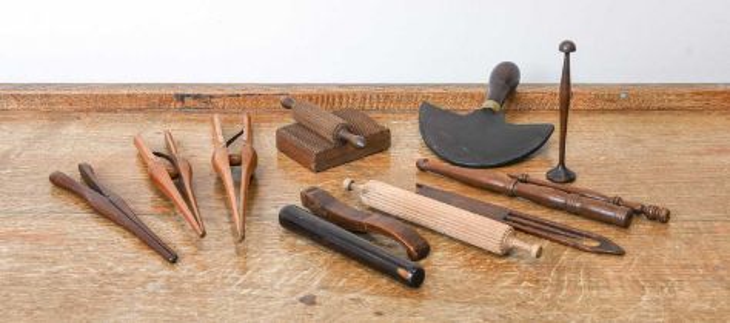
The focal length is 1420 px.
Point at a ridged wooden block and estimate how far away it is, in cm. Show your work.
Position in the image: (328, 149)
Edge pixels: (277, 148), (388, 134)
Span in the image = √((388 − 277)² + (148 − 134)²) = 112 px
True span ≈ 17.0 cm
Depth = focal length × true span / span in the image = 1420 × 17.0 / 112 = 215.5 cm
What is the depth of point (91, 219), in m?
1.978
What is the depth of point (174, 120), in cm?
238.2
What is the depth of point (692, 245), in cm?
185.7
